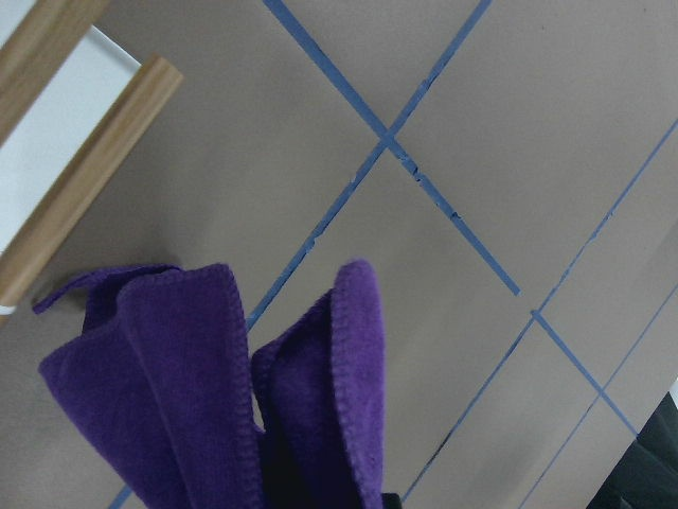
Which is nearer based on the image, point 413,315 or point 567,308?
point 413,315

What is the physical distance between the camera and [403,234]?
1.540 feet

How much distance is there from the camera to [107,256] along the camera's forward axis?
0.320m

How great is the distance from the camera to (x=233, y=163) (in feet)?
1.129

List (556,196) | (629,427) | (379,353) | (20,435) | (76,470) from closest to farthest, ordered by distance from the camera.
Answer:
(379,353)
(20,435)
(76,470)
(556,196)
(629,427)

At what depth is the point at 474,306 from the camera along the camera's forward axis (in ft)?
1.924

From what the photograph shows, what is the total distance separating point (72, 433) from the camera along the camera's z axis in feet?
1.163

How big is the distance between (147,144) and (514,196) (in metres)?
0.394

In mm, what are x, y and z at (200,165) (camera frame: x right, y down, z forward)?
(-93, -61, 331)

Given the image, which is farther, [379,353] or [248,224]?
[248,224]

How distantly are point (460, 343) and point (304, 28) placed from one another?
1.344ft

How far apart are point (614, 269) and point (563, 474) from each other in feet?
1.662

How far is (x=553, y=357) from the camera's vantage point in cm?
77.2

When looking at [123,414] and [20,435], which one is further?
[20,435]

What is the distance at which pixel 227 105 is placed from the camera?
326 millimetres

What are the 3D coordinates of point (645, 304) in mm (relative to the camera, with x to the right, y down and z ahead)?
(569, 88, 913)

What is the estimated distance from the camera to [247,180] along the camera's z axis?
0.356 metres

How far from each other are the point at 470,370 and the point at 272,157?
42.1 centimetres

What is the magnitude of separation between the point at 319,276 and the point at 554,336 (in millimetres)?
474

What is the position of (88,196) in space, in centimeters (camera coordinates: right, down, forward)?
(-10.3, -2.5, 20.3)

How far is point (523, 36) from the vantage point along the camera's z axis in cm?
45.6

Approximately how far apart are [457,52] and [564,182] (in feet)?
0.841

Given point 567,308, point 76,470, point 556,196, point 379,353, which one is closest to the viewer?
point 379,353
